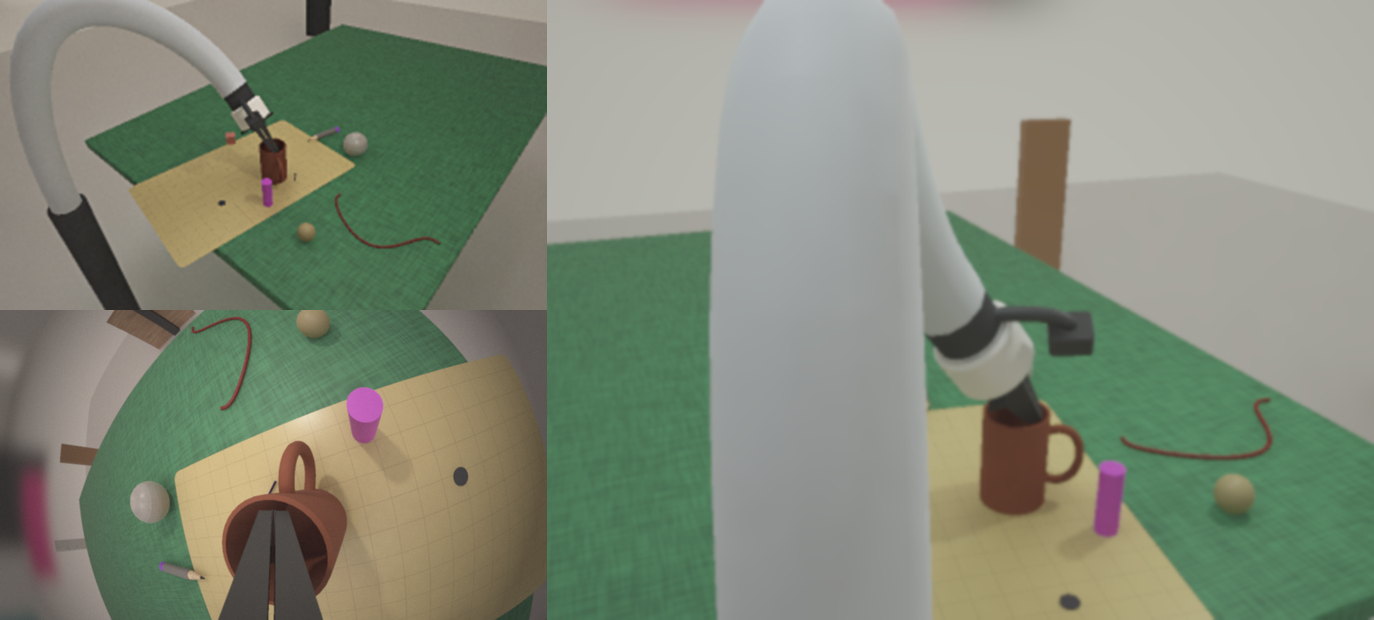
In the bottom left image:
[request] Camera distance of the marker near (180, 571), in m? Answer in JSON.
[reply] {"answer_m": 0.248}
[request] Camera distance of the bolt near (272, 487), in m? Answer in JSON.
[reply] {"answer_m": 0.208}
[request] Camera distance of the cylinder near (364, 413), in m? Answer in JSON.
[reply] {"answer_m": 0.113}
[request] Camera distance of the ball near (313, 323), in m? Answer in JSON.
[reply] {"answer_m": 0.172}
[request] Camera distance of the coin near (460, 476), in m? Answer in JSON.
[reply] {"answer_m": 0.127}
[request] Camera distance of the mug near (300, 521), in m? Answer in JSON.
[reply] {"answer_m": 0.192}
